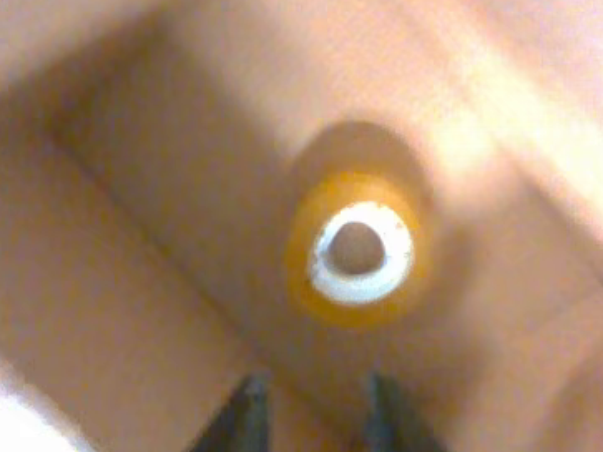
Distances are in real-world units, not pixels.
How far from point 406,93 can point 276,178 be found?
59 millimetres

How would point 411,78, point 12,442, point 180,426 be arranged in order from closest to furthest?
point 180,426, point 411,78, point 12,442

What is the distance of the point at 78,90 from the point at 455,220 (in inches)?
5.96

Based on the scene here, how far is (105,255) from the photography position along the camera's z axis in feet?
0.642

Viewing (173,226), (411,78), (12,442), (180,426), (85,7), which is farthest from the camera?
(12,442)

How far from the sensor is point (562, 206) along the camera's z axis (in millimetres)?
208

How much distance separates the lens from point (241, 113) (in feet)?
0.675

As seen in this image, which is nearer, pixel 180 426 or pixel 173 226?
pixel 180 426

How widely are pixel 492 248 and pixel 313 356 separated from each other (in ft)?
0.288

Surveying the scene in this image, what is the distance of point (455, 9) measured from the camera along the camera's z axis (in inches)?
7.44

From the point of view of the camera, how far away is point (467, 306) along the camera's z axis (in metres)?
0.223

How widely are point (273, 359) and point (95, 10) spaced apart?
15.3 centimetres

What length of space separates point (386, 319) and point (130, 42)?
0.145m

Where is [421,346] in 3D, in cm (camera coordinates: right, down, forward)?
(5.1, 5.1, 22.9)

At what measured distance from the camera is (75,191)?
207mm

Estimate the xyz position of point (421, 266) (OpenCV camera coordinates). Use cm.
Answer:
(4.8, 1.6, 21.7)

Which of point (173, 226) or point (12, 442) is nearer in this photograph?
point (173, 226)

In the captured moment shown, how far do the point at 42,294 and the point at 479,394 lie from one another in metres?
0.164

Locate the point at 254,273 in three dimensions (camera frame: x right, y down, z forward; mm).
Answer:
(-19, 19, 225)

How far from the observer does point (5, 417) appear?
0.843 ft

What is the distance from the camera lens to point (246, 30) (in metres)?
0.196

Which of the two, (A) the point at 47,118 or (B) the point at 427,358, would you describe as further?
(B) the point at 427,358

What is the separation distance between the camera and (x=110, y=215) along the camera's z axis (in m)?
0.215
